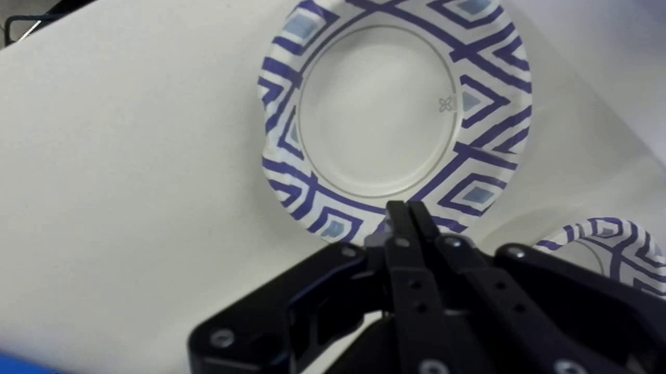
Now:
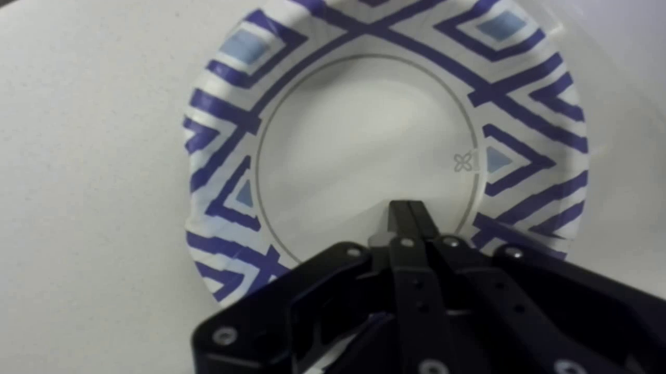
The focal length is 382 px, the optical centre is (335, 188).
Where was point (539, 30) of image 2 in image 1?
[499, 6]
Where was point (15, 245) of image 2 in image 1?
[124, 179]
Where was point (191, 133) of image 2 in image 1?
[266, 89]
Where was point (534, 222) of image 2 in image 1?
[496, 144]
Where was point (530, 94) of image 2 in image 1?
[493, 52]
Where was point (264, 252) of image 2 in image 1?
[309, 175]
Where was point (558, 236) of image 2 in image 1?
[511, 152]
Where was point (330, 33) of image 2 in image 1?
[354, 12]
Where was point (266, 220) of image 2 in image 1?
[306, 153]
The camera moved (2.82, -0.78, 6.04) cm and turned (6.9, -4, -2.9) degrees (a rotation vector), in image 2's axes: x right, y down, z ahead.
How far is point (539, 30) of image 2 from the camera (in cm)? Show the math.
Match in image 1: (499, 6)
Lens distortion: small
Corrected for the turn = (499, 6) rotated by (-6.9, 4, 2.9) degrees = (531, 64)
Shift in y = 64 − 30 = 34 px
Pixels from centre = 64 − 188 = -124 px
Depth = (focal length × move down − pixels from centre × move ahead) ÷ shift = (382 × (-0.78) − (-124) × 6.04) ÷ 34 = (-297.96 − (-748.96)) ÷ 34 = 451 ÷ 34 = 13.3 cm
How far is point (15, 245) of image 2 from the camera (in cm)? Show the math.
Match in image 1: (124, 179)
Lens distortion: small
Corrected for the turn = (124, 179) rotated by (-6.9, 4, 2.9) degrees = (157, 215)
Shift in x = 157 − 15 = 142 px
Pixels from centre = 157 − 335 = -178 px
Depth = (focal length × move right − pixels from centre × move ahead) ÷ shift = (382 × 2.82 − (-178) × 6.04) ÷ 142 = (1077.24 − (-1075.12)) ÷ 142 = 2152.36 ÷ 142 = 15.2 cm
